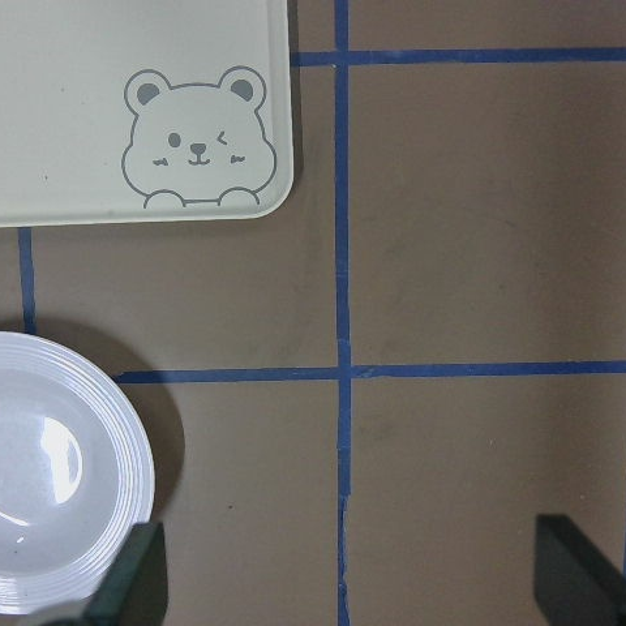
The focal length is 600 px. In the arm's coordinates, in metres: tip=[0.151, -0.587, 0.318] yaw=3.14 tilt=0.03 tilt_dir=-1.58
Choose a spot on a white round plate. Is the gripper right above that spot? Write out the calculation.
White round plate: at (18, 463)
Going straight down, the gripper lands at: (318, 361)
Error right in the picture ~ -0.238 m
Error up in the picture ~ -0.078 m
Picture right, in the arm's axes = (cos(yaw), sin(yaw)) = (cos(3.14), sin(3.14)) = (-1.000, 0.002)
Picture up, in the arm's axes = (-sin(yaw), cos(yaw)) = (-0.002, -1.000)
Move = error right * picture right + error up * picture up = -0.238 * (-1.000, 0.002) + (-0.078) * (-0.002, -1.000) = (0.238, 0.078) m
New position = tip + move = (0.151, -0.587) + (0.238, 0.078) = (0.389, -0.509) m
Distance to move = sqrt(0.238**2 + 0.078**2) = 0.250 m
Lined up (within 0.02 m)? 0.250 >= 0.02, so no
